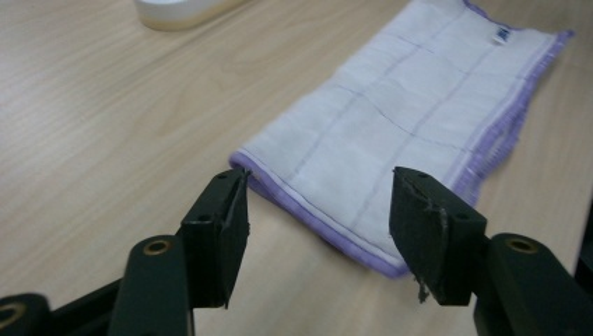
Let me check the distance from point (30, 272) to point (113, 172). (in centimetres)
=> Estimated: 6.3 cm.
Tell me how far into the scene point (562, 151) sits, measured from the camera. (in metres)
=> I'd say 0.207 m.
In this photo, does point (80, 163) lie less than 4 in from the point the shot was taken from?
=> Nope
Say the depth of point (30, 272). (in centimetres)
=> Depth: 14.8 cm.
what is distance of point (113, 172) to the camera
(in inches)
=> 7.2 in or so.
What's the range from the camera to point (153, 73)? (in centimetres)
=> It's 23.6 cm away.
